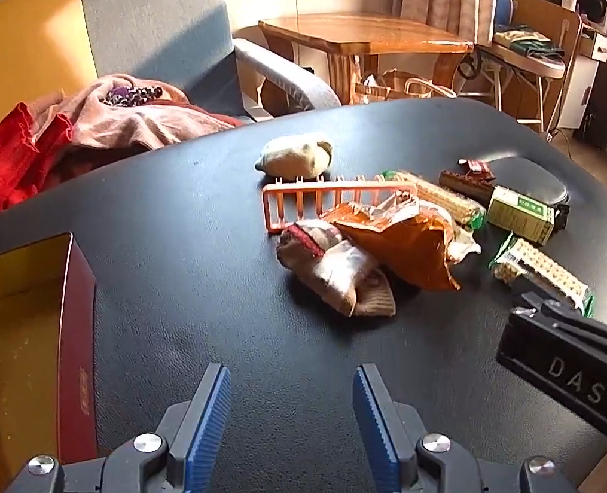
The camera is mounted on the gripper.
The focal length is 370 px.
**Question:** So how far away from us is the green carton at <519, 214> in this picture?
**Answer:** 330 millimeters

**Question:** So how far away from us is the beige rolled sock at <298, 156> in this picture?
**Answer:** 376 millimeters

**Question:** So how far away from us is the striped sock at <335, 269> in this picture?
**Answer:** 266 millimeters

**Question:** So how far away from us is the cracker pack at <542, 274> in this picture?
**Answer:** 276 millimeters

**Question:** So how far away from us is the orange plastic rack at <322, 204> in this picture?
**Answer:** 339 millimeters

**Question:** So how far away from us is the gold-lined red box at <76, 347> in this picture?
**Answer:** 213 millimeters

